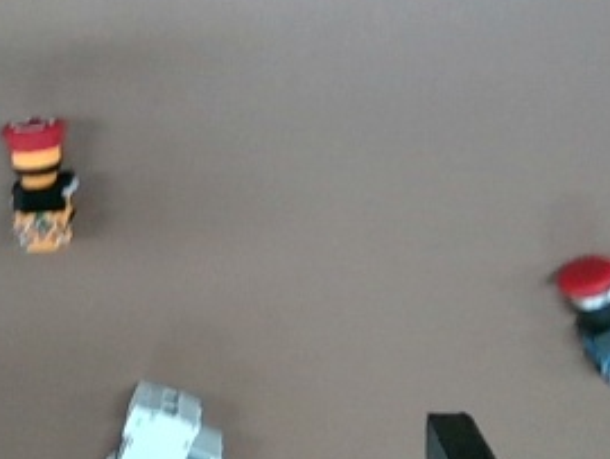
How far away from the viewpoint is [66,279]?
22.07 inches

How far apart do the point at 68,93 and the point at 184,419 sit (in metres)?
0.21

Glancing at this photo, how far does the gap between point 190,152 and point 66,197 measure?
8.2 centimetres

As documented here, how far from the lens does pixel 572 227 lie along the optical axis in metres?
0.58

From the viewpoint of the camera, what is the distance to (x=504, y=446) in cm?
62.0

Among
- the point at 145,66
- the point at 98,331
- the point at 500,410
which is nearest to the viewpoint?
the point at 145,66

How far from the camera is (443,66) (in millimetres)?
544

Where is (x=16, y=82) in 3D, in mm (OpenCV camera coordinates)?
(-179, -90, 522)

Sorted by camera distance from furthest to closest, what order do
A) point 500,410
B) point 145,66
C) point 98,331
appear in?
point 500,410, point 98,331, point 145,66

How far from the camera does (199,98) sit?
53.6 cm

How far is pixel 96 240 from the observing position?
555 mm

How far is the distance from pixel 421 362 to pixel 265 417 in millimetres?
109

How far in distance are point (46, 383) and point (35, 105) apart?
7.27 inches

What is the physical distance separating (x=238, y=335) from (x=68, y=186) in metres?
0.15

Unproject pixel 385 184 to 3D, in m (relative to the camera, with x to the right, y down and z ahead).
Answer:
(0.050, -0.030, 0.562)

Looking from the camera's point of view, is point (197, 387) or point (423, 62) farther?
point (197, 387)

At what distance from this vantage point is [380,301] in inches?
22.97

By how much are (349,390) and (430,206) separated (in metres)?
0.13

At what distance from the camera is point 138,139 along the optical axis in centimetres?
54.0

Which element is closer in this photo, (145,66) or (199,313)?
(145,66)

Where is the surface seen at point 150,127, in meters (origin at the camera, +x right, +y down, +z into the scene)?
(-0.097, -0.064, 0.538)

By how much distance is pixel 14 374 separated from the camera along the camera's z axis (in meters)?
0.58
